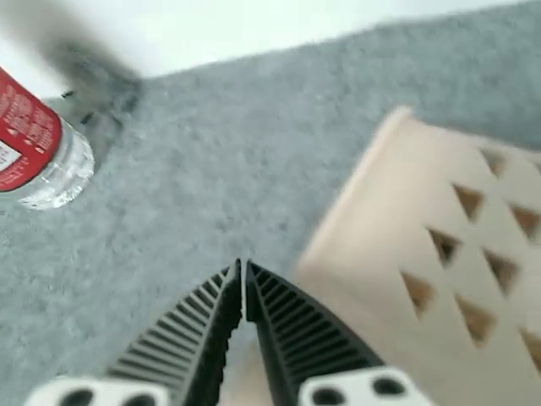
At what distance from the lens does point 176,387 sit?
7.3 cm

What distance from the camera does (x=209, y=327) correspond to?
89 millimetres

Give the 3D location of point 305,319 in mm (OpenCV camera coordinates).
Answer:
(10, 28, 90)

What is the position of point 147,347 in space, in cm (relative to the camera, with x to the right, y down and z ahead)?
(-2.5, 3.2, 8.3)

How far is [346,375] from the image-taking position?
74 mm

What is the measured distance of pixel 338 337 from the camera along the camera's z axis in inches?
3.32

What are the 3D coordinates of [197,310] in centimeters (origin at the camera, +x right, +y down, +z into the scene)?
(-1.6, 2.7, 9.4)

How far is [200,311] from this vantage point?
94 mm

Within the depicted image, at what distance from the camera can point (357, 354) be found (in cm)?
8.0

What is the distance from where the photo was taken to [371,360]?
0.078 metres

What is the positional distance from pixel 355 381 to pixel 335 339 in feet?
0.043

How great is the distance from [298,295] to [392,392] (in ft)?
0.108

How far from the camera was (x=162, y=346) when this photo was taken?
8.3 cm

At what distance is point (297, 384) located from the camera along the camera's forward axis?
7.4cm
